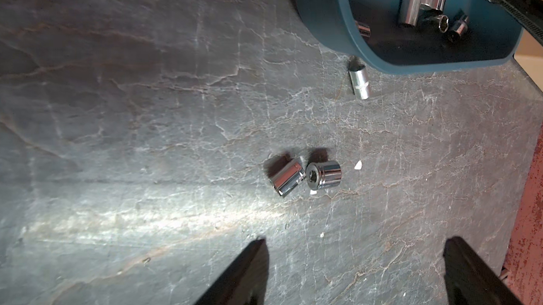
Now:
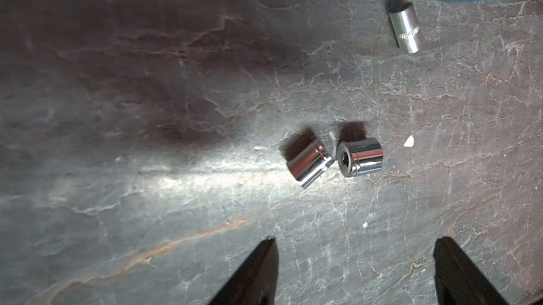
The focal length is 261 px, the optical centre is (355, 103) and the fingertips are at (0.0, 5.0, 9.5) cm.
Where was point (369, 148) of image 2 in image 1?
[333, 167]
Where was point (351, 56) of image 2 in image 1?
[321, 99]
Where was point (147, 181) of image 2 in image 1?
[160, 189]
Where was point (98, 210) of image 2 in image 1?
[116, 213]
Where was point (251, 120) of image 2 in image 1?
[246, 143]
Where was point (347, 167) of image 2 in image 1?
[314, 183]
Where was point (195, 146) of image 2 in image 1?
[202, 162]
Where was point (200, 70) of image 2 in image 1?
[216, 103]
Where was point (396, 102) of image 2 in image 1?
[350, 134]
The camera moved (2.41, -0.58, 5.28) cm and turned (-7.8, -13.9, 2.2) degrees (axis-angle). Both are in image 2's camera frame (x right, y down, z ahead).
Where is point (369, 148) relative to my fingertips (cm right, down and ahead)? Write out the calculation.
Match in image 1: (333, 167)
Lens distortion: small
With the camera's turn undone = (333, 167) rotated by (7.8, 13.9, -2.2) degrees = (398, 130)
Disparity in x = 398 - 369 = 29 px
Pixels from centre = 398 - 355 = 43 px
Depth = (focal length * move right - pixels from centre * move ahead) / disparity = (261 * 2.41 - 43 * 5.28) / 29 = (629.01 - 227.04) / 29 = 401.97 / 29 = 13.9 cm
Right of the camera: about 0.7 cm
Down from the camera: about 2.2 cm
From the fingertips = (right, down, depth) - fingertips = (0.7, 2.2, 13.9) - (0.0, 5.0, 9.5) = (0.7, -2.8, 4.4) cm
Would closing now pinch that exact spot? no
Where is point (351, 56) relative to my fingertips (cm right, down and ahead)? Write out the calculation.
Match in image 1: (321, 99)
Lens distortion: small
With the camera's turn undone = (321, 99) rotated by (7.8, 13.9, -2.2) degrees = (384, 63)
Disparity in x = 384 - 351 = 33 px
Pixels from centre = 384 - 355 = 29 px
Depth = (focal length * move right - pixels from centre * move ahead) / disparity = (261 * 2.41 - 29 * 5.28) / 33 = (629.01 - 153.12) / 33 = 475.89 / 33 = 14.4 cm
Right of the camera: about -0.2 cm
Down from the camera: about -2.4 cm
From the fingertips = (right, down, depth) - fingertips = (-0.2, -2.4, 14.4) - (0.0, 5.0, 9.5) = (-0.2, -7.4, 4.9) cm
Would closing now pinch that exact spot? no
